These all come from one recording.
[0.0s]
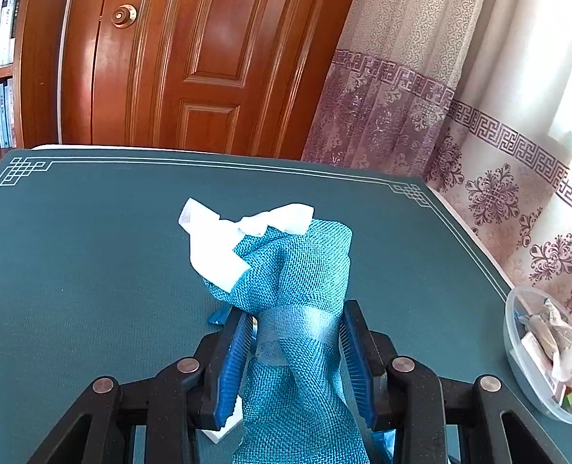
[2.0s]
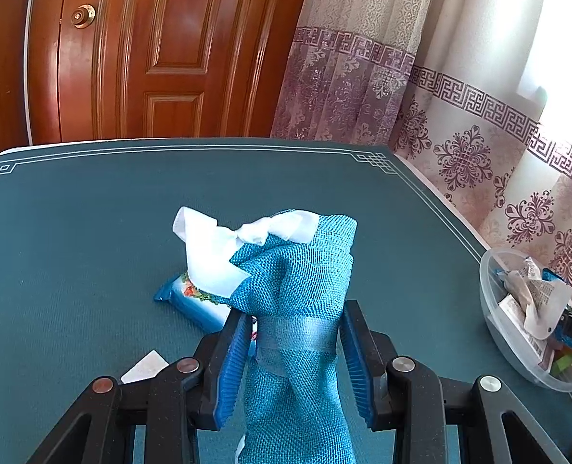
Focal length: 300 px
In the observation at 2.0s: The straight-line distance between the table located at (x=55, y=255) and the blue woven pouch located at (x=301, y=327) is twenty-five centimetres.
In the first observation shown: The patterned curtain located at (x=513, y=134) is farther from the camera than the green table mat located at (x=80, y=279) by twenty centimetres.
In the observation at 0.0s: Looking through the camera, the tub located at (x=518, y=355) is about twenty-two centimetres away.
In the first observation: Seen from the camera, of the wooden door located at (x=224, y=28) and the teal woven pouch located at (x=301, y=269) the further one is the wooden door.
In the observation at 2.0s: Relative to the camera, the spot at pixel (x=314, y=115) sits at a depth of sixty-one centimetres.
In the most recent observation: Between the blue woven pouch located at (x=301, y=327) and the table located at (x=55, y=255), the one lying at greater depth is the table.
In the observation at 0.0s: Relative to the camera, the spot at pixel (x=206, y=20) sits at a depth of sixty-five centimetres.
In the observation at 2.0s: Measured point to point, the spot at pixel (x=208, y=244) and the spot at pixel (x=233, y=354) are four centimetres apart.
